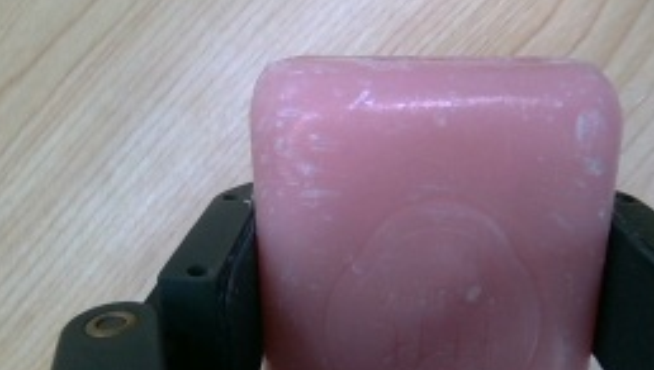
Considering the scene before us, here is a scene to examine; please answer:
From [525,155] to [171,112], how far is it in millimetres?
100

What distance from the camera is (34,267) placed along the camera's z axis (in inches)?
6.04

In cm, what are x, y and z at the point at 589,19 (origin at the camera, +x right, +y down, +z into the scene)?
(6.6, -4.2, 13.6)

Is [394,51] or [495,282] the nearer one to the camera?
[495,282]

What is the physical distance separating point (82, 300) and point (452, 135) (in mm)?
121

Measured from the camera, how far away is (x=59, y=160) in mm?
151

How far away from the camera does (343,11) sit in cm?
14.1

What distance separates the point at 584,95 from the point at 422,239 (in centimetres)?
3.0

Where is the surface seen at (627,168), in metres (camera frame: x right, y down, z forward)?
(0.078, -0.004, 0.138)

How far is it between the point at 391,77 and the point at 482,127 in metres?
0.015

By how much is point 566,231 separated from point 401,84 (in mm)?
32

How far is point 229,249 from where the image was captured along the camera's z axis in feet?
0.262

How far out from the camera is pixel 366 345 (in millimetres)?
84

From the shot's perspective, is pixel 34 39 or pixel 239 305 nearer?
pixel 239 305

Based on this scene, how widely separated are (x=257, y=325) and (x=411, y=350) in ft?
0.081

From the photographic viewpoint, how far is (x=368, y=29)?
14.1 centimetres

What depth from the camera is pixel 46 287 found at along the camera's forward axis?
6.04 inches

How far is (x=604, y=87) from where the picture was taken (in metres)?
0.076

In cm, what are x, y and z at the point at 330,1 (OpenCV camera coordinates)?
(0.1, -4.6, 14.1)

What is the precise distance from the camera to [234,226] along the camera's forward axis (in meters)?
0.087
